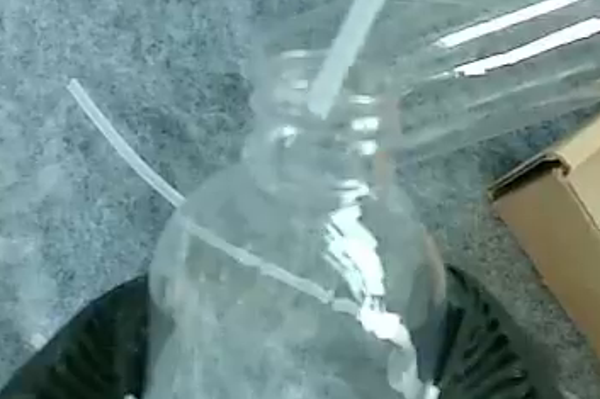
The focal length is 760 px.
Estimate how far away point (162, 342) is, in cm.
11.4
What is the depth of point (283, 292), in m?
0.113
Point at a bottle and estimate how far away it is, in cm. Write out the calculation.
Location: (300, 274)
Endpoints: (152, 299), (442, 317)
Size in pixels = sqrt((442 - 152)^2 + (317 - 299)^2) = 291 px
True size ≈ 4.3 cm
Distance = focal length * true size / size in pixels = 760 * 4.3 / 291 = 11.2 cm
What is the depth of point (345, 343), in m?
0.113
